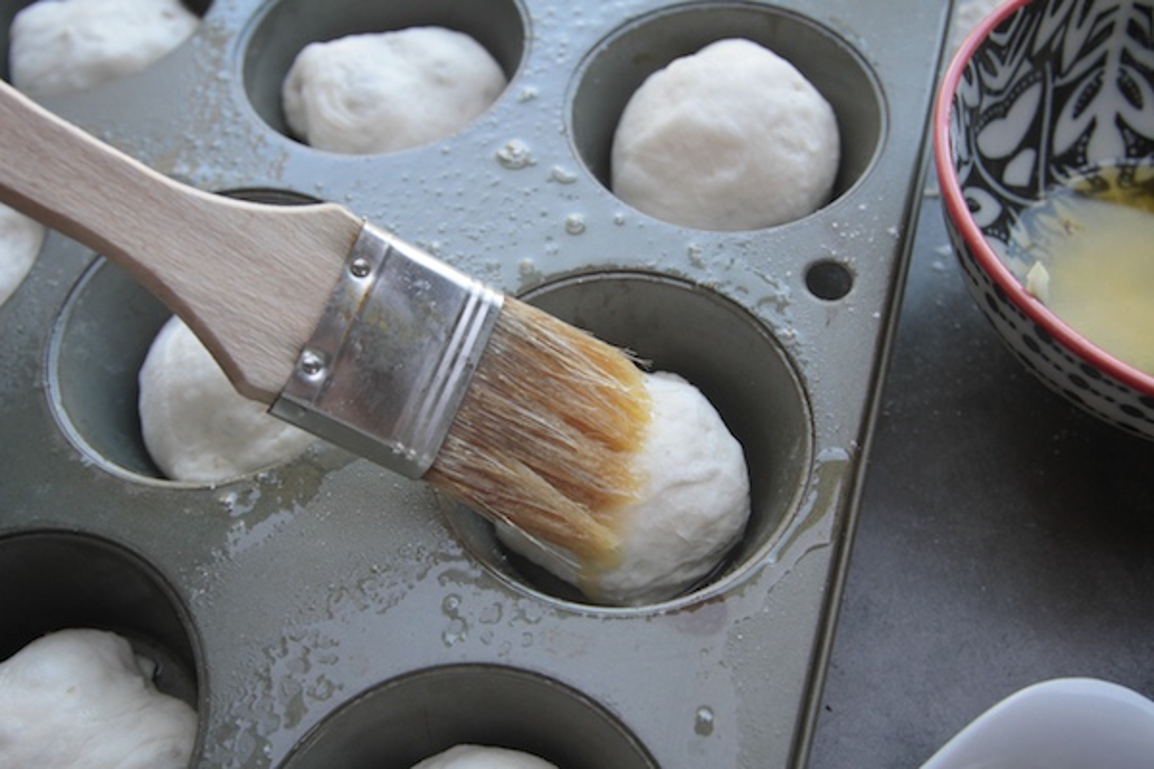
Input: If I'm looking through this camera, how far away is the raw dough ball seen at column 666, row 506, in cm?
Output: Somewhere near 32.5 centimetres.
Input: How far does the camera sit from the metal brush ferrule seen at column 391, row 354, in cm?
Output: I'd estimate 29.7 centimetres.
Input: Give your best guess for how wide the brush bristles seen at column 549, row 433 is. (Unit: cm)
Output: Maybe 4.5 centimetres.
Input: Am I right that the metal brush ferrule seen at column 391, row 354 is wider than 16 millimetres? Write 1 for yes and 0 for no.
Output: 1
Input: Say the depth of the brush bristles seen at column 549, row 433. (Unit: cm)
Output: Close to 31.0 centimetres.
